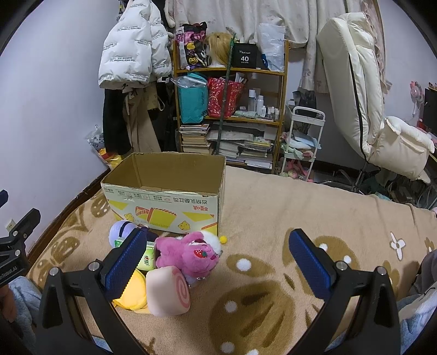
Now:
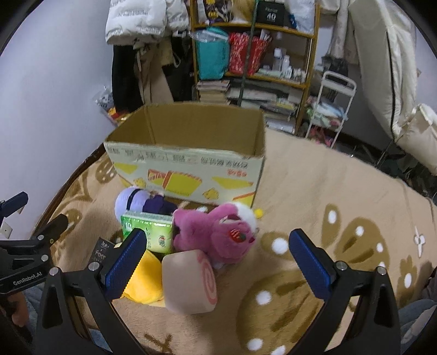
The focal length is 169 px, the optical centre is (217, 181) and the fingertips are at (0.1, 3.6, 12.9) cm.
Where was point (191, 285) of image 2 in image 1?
[167, 291]
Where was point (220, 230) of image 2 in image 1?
[188, 250]
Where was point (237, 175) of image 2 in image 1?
[201, 209]
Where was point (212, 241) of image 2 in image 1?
[183, 259]
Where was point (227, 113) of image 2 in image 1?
[198, 161]
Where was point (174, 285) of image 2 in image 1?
[155, 292]
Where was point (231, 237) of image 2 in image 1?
[196, 254]
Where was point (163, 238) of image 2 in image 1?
[147, 258]
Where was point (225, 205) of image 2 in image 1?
[194, 233]
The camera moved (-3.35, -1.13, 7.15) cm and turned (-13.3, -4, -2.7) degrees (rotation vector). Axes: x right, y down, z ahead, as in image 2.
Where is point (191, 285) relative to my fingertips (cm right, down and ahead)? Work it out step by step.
Match in image 1: (167, 291)
Lens distortion: too large to triangulate
Depth ≈ 15.7 cm
Right of the camera ≈ -2.8 cm
Down from the camera ≈ 11.4 cm
Offset = (right, down, depth) − fingertips = (-2.8, 11.4, 15.7) − (0.1, 3.6, 12.9) = (-2.9, 7.8, 2.8) cm
If I closed now, would that point be between the fingertips? no
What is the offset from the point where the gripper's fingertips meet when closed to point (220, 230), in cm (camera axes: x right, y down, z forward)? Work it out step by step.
Match in image 1: (188, 250)
Lens distortion: too large to triangulate
Depth ≈ 19.0 cm
Right of the camera ≈ 0.3 cm
Down from the camera ≈ 5.7 cm
Offset = (right, down, depth) − fingertips = (0.3, 5.7, 19.0) − (0.1, 3.6, 12.9) = (0.2, 2.1, 6.1) cm
If I closed now, would that point be between the fingertips? no
